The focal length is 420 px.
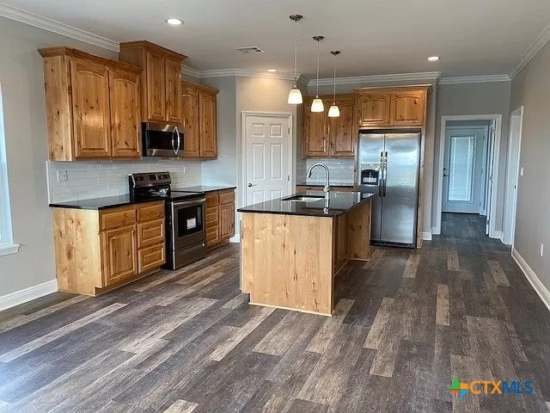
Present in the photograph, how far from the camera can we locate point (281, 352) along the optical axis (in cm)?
295

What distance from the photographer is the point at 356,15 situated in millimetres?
3809

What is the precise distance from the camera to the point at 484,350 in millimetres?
2967

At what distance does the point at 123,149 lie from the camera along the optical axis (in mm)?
4570

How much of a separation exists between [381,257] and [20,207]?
428 cm

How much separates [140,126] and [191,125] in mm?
1200

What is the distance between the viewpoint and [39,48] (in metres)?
3.93

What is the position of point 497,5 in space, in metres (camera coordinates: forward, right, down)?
(3.51, 1.87, -1.69)

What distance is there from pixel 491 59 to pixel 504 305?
11.1ft

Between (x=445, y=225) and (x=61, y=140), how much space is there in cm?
699

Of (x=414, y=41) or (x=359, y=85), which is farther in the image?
(x=359, y=85)

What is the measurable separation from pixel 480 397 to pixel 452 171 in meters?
8.51

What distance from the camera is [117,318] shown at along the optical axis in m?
3.54

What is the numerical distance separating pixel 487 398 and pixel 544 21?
348cm

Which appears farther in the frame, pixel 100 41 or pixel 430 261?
pixel 430 261

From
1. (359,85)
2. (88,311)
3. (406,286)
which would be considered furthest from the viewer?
(359,85)

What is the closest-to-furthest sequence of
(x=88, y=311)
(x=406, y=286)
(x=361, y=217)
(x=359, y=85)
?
(x=88, y=311) → (x=406, y=286) → (x=361, y=217) → (x=359, y=85)

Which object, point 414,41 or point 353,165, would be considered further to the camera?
point 353,165

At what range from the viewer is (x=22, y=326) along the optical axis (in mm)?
3363

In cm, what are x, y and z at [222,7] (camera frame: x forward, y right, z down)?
(359, -45, -171)

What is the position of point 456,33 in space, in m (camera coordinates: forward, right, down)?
(4.35, 1.90, -1.80)

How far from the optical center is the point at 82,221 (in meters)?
4.03

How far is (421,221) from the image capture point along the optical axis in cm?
633
